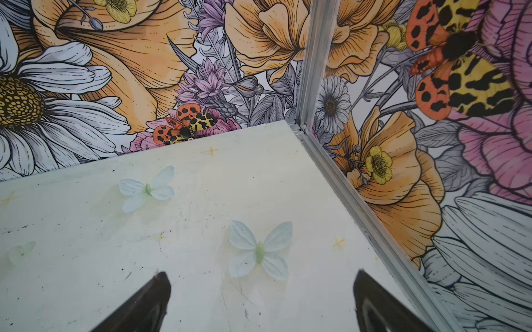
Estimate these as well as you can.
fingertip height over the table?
The drop is 18.0 centimeters.
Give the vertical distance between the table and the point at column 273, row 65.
Its height is 11.7 centimeters.
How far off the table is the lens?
The camera is at 28.4 centimeters.
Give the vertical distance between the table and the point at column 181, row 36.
It's 18.5 centimeters up.
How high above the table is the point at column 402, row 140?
Its height is 9.9 centimeters.
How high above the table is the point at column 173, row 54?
It's 16.0 centimeters up.
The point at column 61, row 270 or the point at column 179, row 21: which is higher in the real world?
The point at column 179, row 21 is higher.
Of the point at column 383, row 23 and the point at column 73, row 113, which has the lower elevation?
It's the point at column 73, row 113.
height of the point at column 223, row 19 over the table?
It's 20.1 centimeters up.
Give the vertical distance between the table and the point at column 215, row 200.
Its height is 0.0 centimeters.
